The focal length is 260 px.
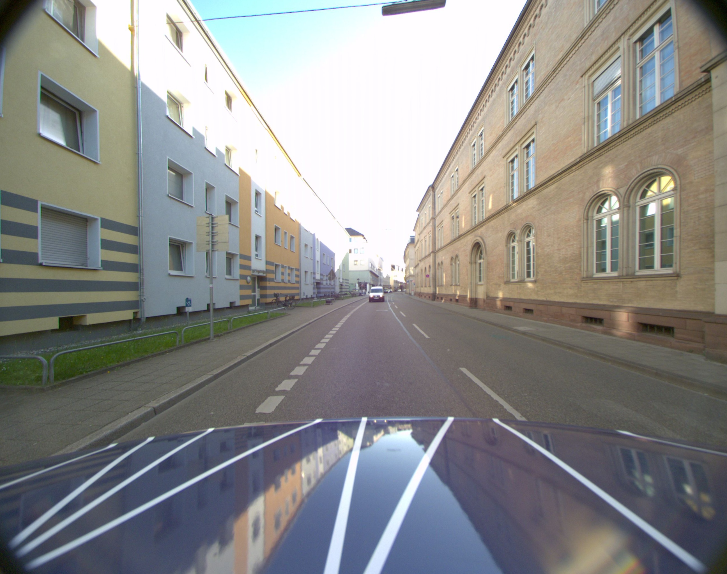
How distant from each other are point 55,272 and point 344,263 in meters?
41.3

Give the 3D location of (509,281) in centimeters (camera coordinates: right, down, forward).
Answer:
(789, -46, 1391)

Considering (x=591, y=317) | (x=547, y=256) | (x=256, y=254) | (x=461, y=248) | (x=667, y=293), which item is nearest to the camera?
(x=667, y=293)

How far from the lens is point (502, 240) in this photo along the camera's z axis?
14.5m

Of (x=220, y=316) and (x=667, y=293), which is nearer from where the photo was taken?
(x=667, y=293)

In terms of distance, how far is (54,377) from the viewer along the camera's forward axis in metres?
4.08

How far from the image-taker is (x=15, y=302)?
5088 millimetres

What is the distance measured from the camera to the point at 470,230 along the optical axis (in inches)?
752

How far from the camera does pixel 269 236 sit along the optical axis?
1726cm

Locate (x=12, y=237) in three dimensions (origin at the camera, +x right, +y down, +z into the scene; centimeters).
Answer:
(-694, -103, 503)

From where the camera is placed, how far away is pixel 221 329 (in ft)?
30.3

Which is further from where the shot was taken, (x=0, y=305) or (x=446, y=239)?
(x=446, y=239)

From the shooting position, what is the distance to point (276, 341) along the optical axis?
313 inches

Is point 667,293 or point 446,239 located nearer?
point 667,293

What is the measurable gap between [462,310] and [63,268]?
1865 centimetres

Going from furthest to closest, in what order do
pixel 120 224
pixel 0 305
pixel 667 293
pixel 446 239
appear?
pixel 446 239 → pixel 120 224 → pixel 667 293 → pixel 0 305

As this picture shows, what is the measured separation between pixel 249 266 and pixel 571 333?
49.7ft

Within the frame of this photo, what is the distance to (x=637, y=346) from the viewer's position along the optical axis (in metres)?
6.82

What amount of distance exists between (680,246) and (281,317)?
1386 cm

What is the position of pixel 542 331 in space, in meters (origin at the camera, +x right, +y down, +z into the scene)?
(6.58, 1.52, 9.43)

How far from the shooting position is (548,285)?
34.6ft

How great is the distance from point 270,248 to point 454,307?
14618 millimetres

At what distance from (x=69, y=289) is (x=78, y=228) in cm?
164
